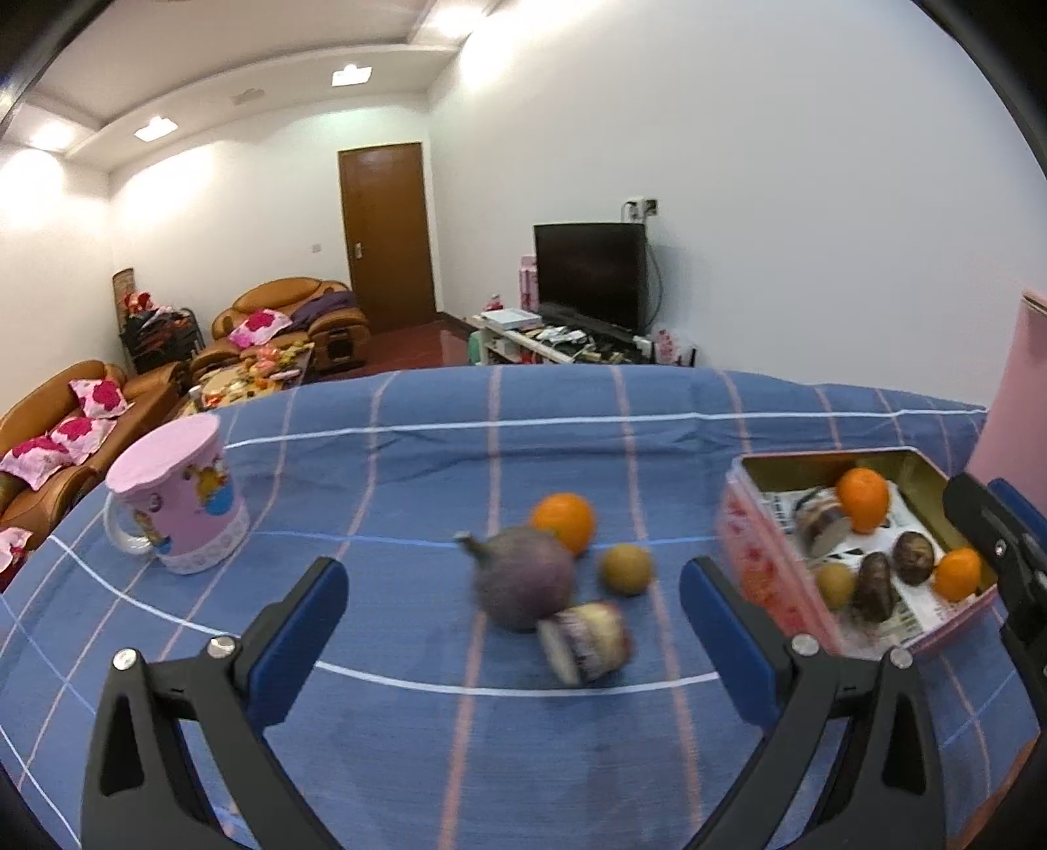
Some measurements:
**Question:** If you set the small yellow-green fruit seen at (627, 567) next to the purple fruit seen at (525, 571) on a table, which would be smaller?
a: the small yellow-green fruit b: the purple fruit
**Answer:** a

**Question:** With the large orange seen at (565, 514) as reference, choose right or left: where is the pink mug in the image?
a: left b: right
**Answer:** a

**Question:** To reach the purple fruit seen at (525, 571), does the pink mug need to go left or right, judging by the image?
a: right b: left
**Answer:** a

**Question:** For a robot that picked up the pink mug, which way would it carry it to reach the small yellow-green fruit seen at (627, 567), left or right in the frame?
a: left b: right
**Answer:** b

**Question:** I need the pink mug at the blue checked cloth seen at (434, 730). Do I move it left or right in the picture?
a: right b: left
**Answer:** a

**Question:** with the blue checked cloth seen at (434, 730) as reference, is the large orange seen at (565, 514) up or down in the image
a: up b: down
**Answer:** a

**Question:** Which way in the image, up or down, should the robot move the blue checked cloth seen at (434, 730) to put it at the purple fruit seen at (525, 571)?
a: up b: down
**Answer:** a

